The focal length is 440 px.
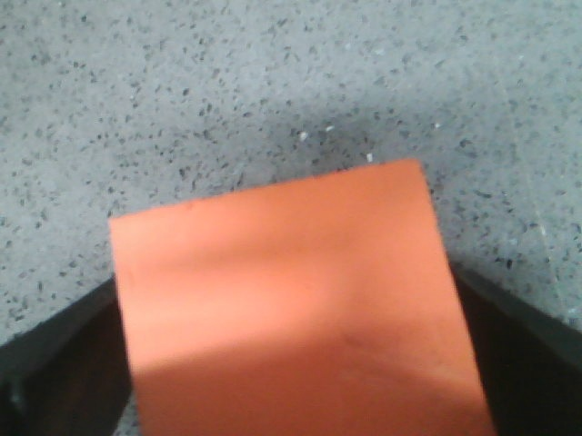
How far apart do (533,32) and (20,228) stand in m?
0.186

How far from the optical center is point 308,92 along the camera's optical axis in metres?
0.154

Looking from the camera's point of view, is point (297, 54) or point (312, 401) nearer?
point (312, 401)

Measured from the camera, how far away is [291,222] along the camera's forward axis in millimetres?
81

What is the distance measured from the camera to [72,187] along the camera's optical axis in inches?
5.65

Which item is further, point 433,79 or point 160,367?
point 433,79

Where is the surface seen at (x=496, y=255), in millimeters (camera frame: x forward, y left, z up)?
(142, -65, -18)

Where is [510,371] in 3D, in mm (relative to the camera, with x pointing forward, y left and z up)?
(83, -41, -32)

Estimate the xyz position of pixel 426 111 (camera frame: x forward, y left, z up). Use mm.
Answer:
(153, -46, 30)

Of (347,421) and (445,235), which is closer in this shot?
(347,421)

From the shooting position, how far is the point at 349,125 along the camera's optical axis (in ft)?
0.496

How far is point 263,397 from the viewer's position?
0.245ft

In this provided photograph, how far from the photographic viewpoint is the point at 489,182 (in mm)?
148

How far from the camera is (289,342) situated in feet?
0.251

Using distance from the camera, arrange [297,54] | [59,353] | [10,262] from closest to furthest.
[59,353], [10,262], [297,54]

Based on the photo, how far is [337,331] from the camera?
7.7 cm

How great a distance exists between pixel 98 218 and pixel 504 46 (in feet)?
0.493

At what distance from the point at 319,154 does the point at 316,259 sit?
0.239 ft

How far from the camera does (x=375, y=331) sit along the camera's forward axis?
7.7 cm

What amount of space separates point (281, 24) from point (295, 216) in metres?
0.102

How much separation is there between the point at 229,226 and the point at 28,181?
96 mm

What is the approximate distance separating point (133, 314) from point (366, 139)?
0.323ft

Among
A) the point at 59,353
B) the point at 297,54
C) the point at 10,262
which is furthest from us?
the point at 297,54
